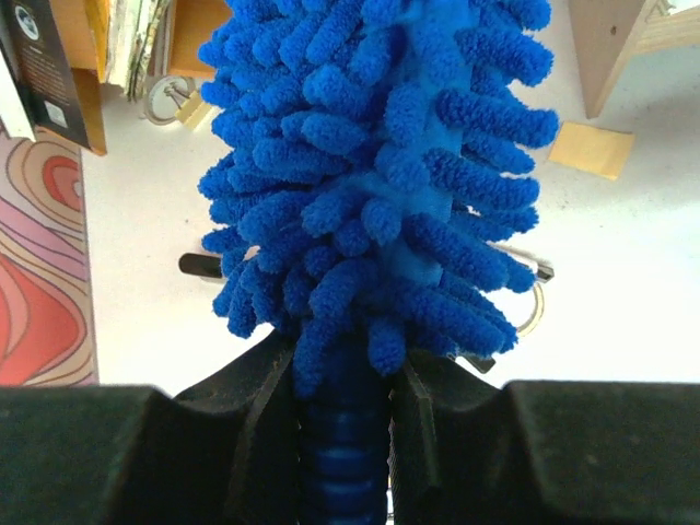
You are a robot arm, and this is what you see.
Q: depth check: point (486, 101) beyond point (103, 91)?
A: no
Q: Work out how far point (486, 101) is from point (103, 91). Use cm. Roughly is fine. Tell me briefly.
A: About 82 cm.
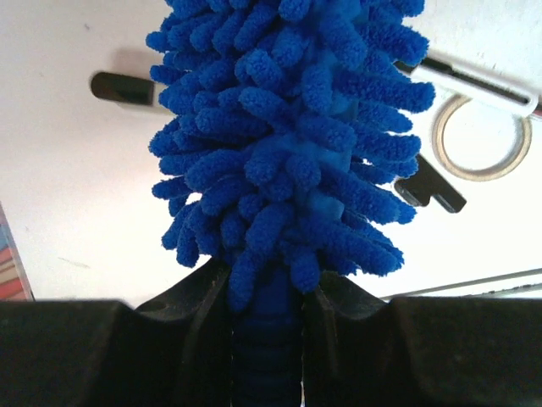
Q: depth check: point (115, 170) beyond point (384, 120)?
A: yes
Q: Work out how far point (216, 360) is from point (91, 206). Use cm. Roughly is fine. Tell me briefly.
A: About 39 cm.
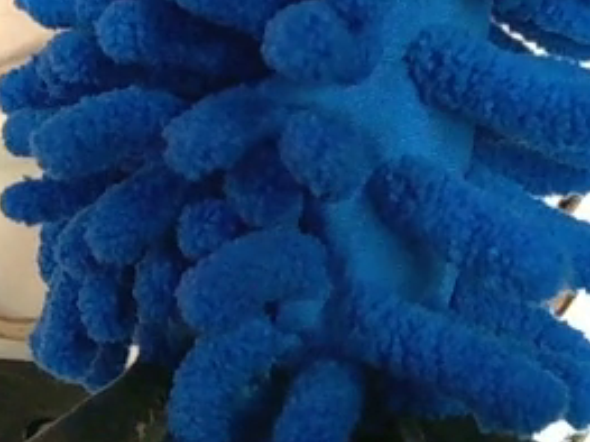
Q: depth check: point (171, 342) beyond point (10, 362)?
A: no
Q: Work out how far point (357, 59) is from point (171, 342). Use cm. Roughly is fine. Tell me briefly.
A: About 4 cm.
